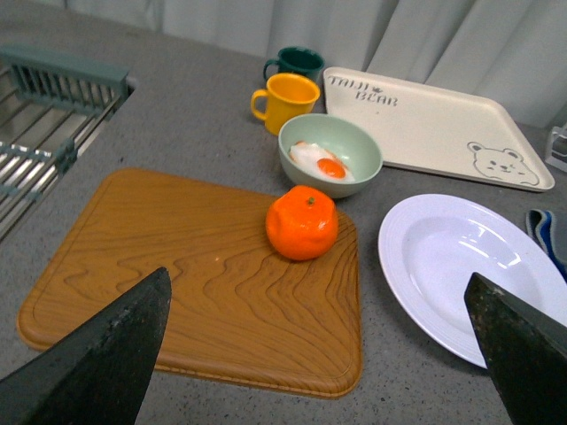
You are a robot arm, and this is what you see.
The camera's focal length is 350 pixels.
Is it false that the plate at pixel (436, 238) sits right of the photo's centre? No
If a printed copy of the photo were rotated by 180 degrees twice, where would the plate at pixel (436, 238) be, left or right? Right
